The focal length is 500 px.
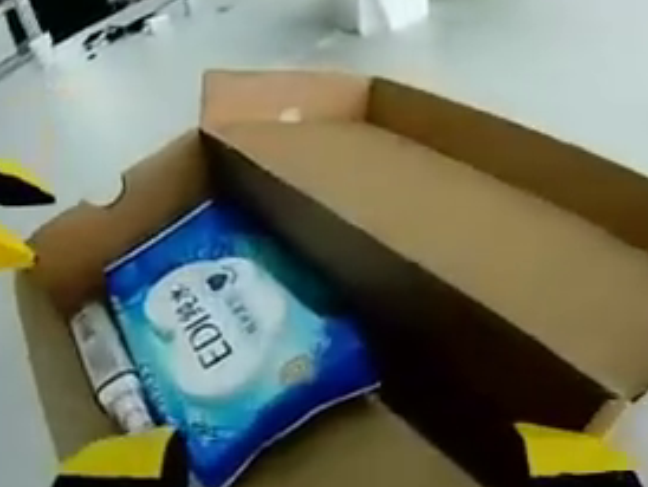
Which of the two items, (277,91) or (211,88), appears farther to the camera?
(277,91)

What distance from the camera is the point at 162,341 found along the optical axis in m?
0.265

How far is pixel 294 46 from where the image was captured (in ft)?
2.158

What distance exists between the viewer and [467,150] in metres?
0.333

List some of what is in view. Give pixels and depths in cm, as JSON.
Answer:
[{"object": "thin white tube", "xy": [112, 367], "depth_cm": 26.0}]

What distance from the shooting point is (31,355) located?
0.658 feet

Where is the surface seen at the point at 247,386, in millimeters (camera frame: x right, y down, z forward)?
(-37, 68, 229)

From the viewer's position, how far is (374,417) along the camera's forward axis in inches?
9.20

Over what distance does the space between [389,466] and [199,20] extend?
97.6 cm

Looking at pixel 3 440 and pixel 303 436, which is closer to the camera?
pixel 303 436

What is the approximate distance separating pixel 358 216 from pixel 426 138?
0.554ft

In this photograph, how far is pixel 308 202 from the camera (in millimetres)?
235

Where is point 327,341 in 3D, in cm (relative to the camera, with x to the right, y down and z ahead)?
(0.2, 4.7, 23.8)

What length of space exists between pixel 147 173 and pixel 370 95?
0.634 feet

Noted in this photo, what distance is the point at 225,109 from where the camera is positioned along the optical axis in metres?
0.329

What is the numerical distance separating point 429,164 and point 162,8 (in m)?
0.942

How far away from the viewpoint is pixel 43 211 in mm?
495

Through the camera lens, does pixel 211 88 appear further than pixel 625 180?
Yes
